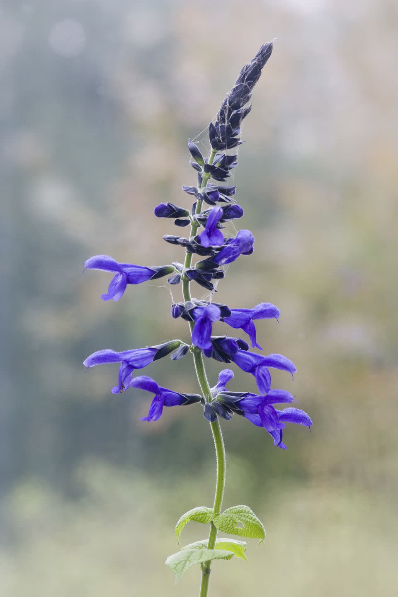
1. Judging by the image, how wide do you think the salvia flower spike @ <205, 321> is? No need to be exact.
90mm
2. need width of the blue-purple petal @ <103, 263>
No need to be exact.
7mm
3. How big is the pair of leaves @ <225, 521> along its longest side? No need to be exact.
37mm
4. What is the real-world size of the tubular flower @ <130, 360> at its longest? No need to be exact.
46mm
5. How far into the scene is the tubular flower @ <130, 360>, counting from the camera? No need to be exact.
364mm
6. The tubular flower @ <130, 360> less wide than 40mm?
yes
